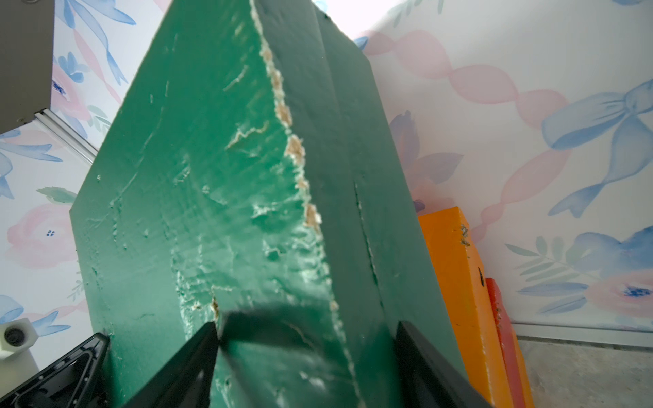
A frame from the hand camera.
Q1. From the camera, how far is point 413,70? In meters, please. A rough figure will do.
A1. Roughly 0.26 meters from the viewpoint.

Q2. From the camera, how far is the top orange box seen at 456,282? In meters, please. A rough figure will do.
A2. Roughly 0.24 meters from the viewpoint.

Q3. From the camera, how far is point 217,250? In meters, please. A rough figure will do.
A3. Roughly 0.10 meters from the viewpoint.

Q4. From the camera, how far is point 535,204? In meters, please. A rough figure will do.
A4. Roughly 0.31 meters from the viewpoint.

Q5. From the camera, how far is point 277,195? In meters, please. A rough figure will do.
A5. Roughly 0.07 meters from the viewpoint.

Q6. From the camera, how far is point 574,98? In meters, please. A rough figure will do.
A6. Roughly 0.23 meters from the viewpoint.

